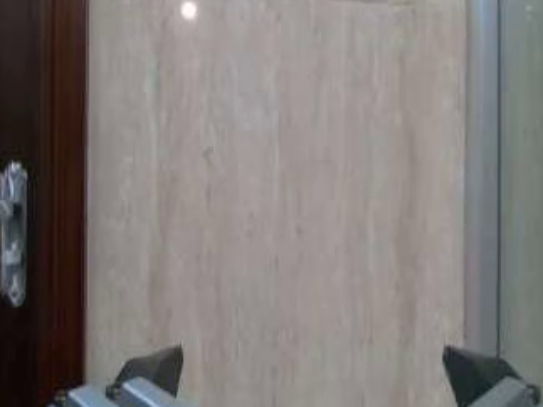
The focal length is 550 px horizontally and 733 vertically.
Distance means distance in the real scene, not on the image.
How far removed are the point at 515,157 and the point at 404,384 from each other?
272 millimetres

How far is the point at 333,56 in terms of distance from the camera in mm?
725

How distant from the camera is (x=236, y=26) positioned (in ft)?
2.325

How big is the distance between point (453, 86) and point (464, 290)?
21.4cm

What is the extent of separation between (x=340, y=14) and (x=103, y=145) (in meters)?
0.337

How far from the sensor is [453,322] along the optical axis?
0.748 metres

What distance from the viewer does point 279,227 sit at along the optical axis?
0.717 meters

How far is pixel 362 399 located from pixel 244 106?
33.3 centimetres

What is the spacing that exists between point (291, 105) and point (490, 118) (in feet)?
0.881

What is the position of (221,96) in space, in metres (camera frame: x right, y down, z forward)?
(-0.064, -0.106, 0.707)

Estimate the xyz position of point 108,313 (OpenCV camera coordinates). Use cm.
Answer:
(-20.4, 10.2, 69.1)

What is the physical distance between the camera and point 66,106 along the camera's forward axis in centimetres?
66.7

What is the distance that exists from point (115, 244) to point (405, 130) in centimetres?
40.2

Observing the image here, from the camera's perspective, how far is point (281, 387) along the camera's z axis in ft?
2.358

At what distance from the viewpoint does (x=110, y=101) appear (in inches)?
27.14

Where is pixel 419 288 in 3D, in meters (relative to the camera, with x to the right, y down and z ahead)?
(0.205, 0.086, 0.742)

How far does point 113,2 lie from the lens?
2.262ft

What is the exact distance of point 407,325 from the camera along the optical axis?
0.741 m
